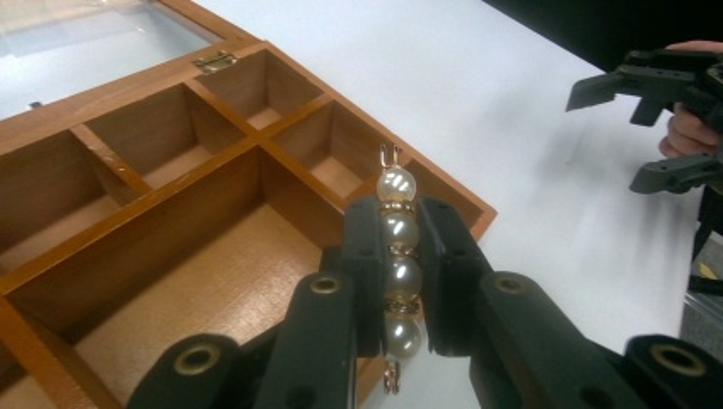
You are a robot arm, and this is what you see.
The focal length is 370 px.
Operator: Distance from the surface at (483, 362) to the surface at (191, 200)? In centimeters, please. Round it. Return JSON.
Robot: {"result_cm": 16}
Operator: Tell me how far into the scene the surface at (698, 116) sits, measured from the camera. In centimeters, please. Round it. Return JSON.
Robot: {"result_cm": 28}
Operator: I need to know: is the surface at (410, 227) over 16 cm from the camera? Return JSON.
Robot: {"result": false}
